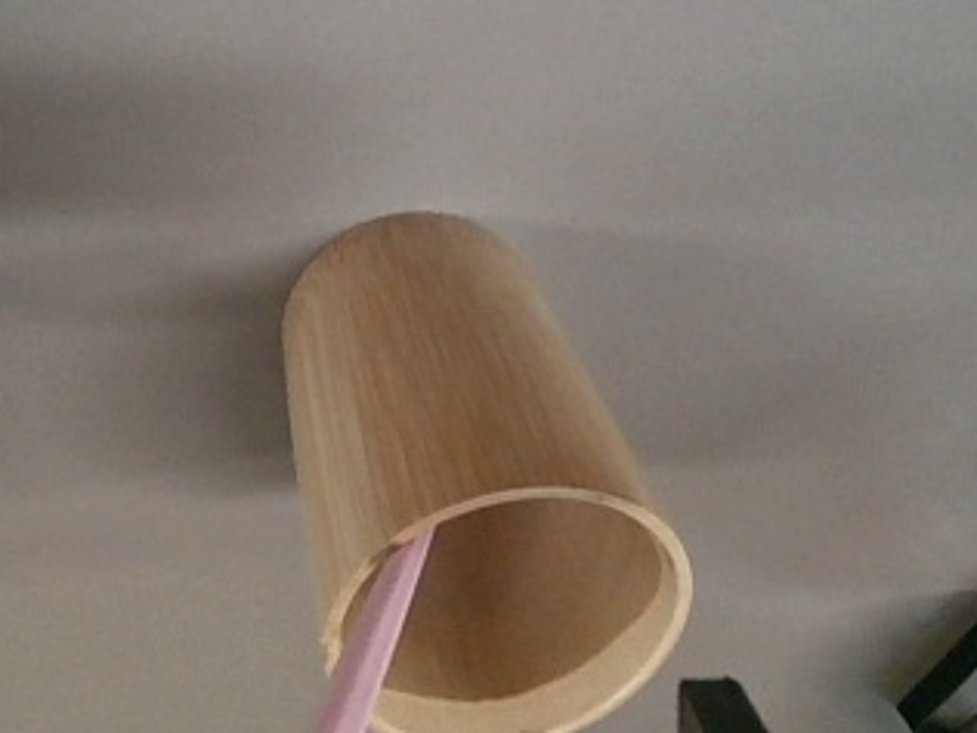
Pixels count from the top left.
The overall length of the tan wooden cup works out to fourteen centimetres.
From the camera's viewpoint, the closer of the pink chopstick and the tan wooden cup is the pink chopstick.
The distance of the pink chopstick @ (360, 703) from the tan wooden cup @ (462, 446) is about eight centimetres.
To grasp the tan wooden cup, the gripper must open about eight centimetres.
